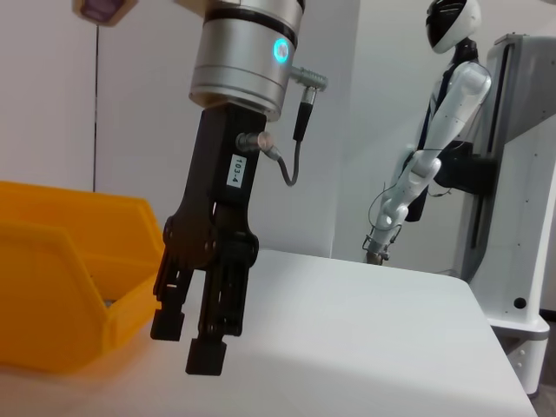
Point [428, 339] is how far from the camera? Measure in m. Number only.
0.541
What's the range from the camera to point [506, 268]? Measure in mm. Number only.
1908
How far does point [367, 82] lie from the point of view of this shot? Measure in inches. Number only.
92.1
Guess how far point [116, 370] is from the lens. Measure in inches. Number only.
16.6
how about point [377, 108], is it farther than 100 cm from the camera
Yes
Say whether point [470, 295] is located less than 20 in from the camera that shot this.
No
